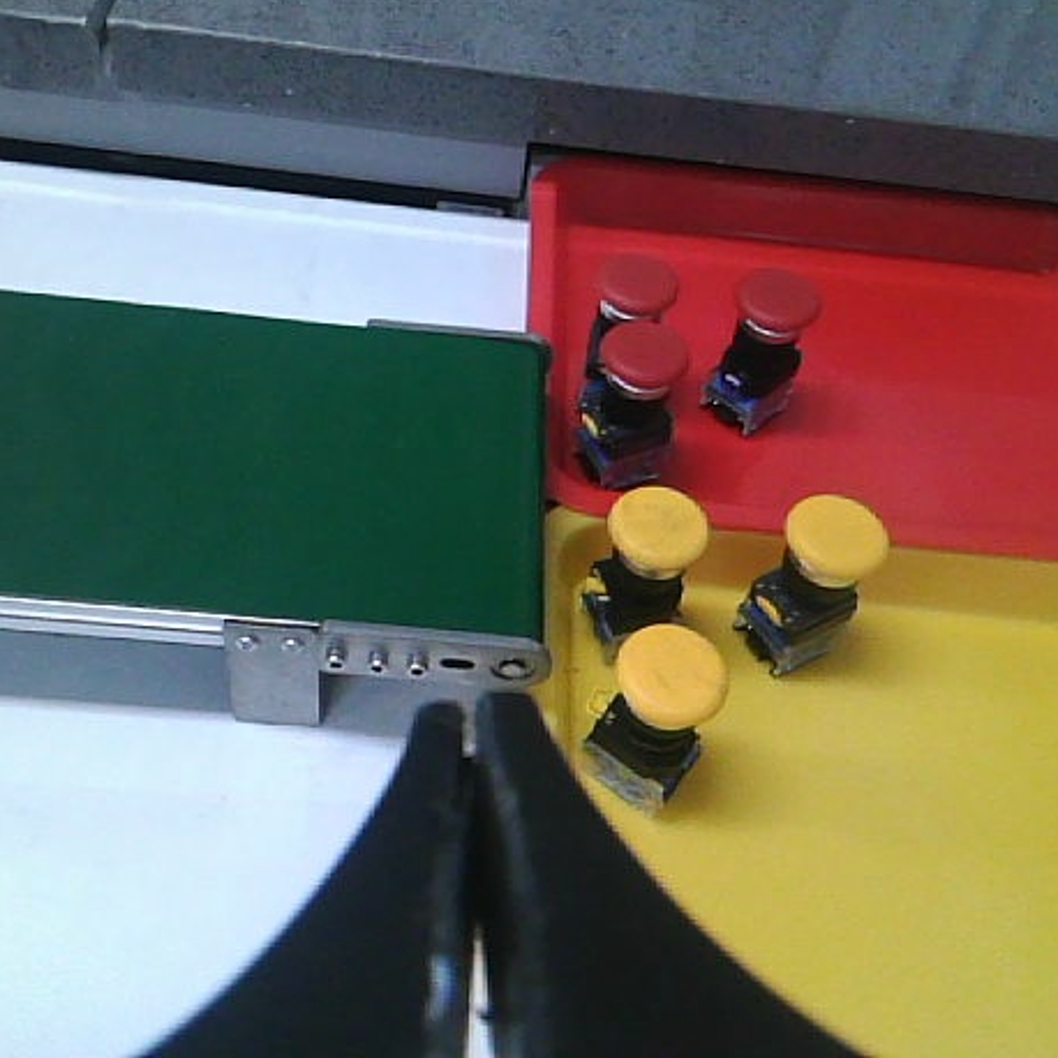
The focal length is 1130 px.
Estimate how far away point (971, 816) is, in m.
0.439
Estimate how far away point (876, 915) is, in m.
0.411
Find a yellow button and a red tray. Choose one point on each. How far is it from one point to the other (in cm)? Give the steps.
Yellow button: pixel (668, 666), depth: about 38.5 cm
Red tray: pixel (992, 389), depth: about 59.3 cm
Difference across the image: about 23.1 cm
Depth difference = 59.3 - 38.5 = 20.8 cm
Distance = sqrt(difference across the image^2 + depth difference^2) = sqrt(23.1^2 + 20.8^2) = 31.1 cm
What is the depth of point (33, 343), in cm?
46.0
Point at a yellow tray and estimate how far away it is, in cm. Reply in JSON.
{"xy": [945, 828], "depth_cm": 43.4}
